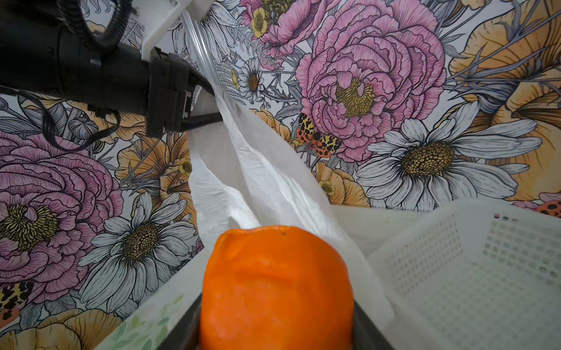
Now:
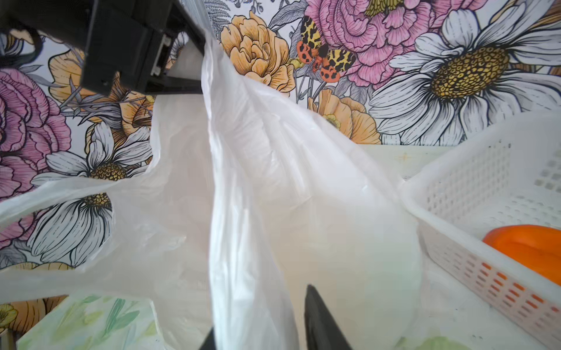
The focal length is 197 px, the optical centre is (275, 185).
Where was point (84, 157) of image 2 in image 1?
[129, 220]
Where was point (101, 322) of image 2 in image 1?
out of view
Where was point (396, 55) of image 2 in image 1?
[371, 143]
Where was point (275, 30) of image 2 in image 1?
[280, 120]
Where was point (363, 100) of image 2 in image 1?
[351, 172]
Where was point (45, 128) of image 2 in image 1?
[107, 200]
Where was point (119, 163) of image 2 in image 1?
[153, 223]
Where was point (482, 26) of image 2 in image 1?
[429, 130]
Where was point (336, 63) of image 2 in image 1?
[327, 145]
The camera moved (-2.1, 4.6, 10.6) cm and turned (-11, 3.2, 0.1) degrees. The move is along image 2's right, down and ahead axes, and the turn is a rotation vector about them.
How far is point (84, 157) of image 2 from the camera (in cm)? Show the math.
Match in image 1: (129, 220)
Lens distortion: small
Corrected for the turn = (129, 220) rotated by (11, -3.2, -0.1) degrees = (114, 183)
Parallax in x = 114 − 84 = 30 px
Pixels from centre = 114 − 275 = -161 px
Depth = (focal length × move right − pixels from centre × move ahead) / parallax = (197 × (-2.1) − (-161) × 10.6) / 30 = (-413.7 − (-1706.6)) / 30 = 1292.9 / 30 = 43.1 cm
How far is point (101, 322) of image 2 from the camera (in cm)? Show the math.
Match in image 1: out of view, so can't triangulate
Depth ≈ 33.7 cm
